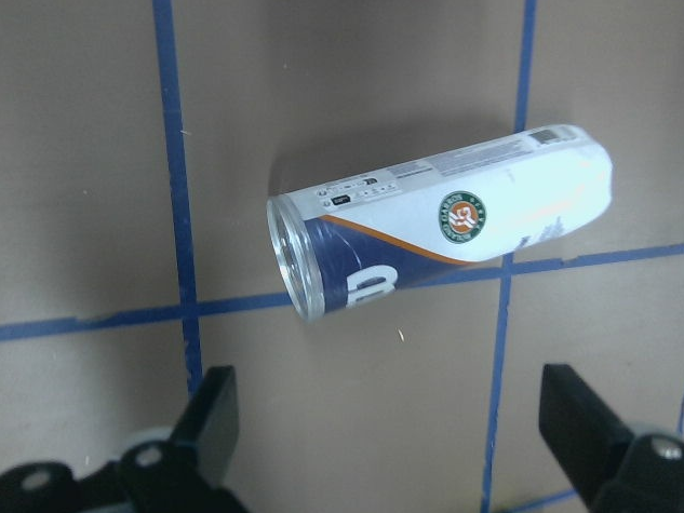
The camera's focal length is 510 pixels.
Work out how far pixel (549, 41) is from the camera's viewpoint.
The camera is 32.8 centimeters from pixel (549, 41).

From the camera, how far is pixel (359, 419)?
It's roughly 36.1 centimeters from the lens.

What distance separates pixel (366, 399) from the camera?
Estimated at 35.8 centimeters.

I need the actual distance from pixel (359, 419) to pixel (526, 363), not the on-screen one.
14.7 centimeters

Let me know the depth of pixel (526, 363).
Approximately 40.6 centimeters.

Distance of pixel (336, 468) from camera < 88 centimeters?
Yes

